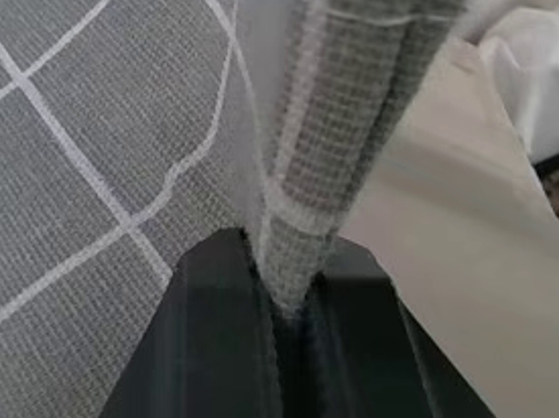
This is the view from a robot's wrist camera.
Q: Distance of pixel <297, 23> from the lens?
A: About 0.068 m
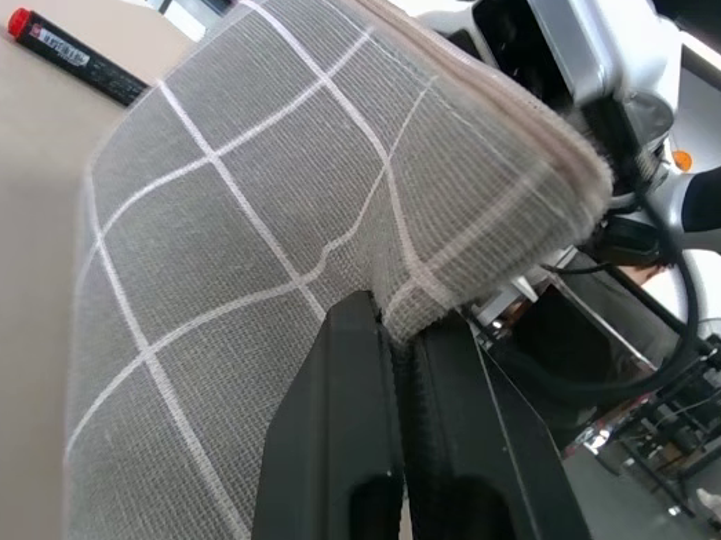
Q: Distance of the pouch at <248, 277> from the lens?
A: About 0.119 m
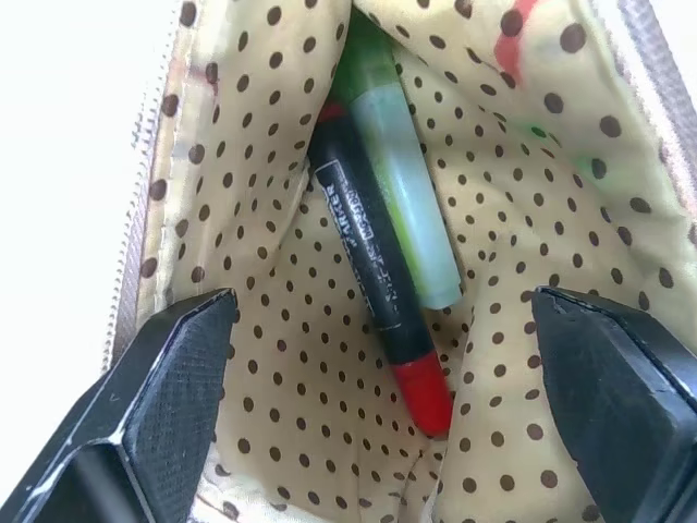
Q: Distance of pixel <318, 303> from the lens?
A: About 0.151 m
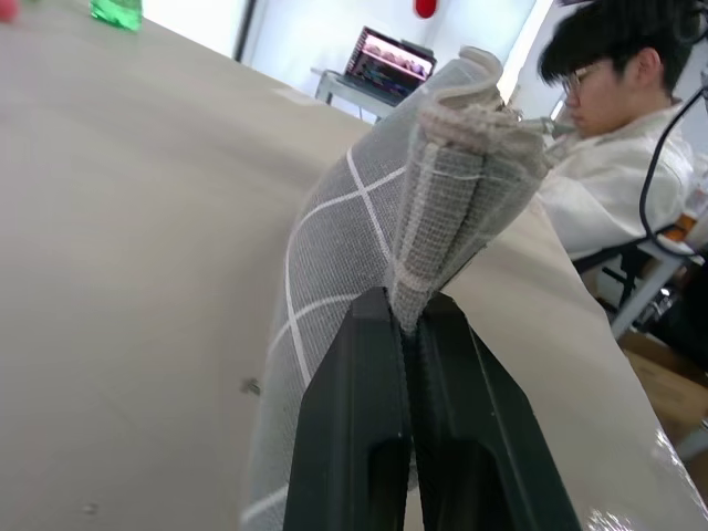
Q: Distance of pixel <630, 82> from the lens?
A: About 0.841 m
